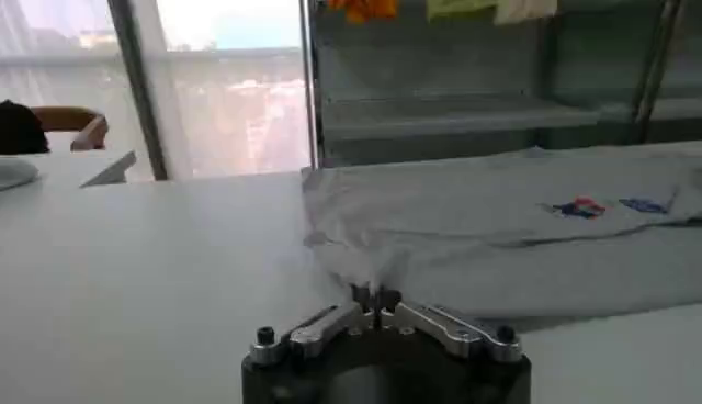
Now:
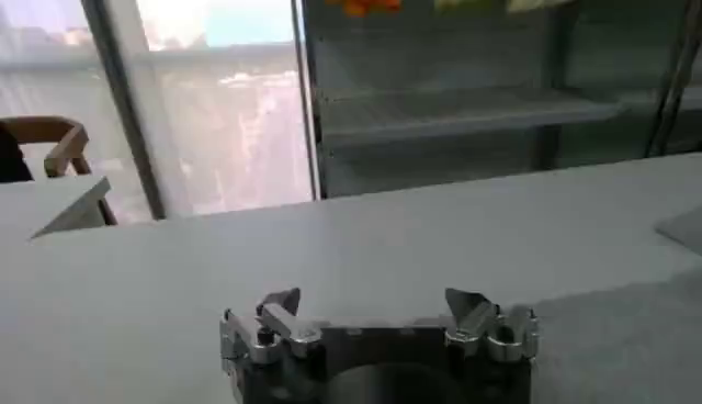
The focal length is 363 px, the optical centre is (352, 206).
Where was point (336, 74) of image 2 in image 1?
[338, 77]
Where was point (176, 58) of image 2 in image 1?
[191, 58]
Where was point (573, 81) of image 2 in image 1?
[559, 91]
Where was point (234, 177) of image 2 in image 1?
[239, 171]
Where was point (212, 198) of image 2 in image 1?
hidden
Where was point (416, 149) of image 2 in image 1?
[411, 150]
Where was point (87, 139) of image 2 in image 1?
[107, 129]
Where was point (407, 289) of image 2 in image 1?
[375, 225]
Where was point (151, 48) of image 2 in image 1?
[168, 49]
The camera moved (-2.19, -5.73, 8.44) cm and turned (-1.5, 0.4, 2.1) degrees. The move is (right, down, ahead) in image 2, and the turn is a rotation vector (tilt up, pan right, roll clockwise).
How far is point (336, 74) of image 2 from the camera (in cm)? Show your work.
In image 1: (338, 77)
Lens distortion: small
Without the rotation = (338, 77) rotated by (1.5, -0.4, -2.1) degrees = (330, 67)
Shift in y = 67 − 74 = -7 px, too small to triangulate
Depth ≈ 125.6 cm
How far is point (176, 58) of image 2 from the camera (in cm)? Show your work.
In image 1: (191, 58)
Lens distortion: small
Without the rotation = (191, 58) rotated by (1.5, -0.4, -2.1) degrees = (181, 52)
Shift in y = 52 − 58 = -6 px, too small to triangulate
Depth ≈ 136.2 cm
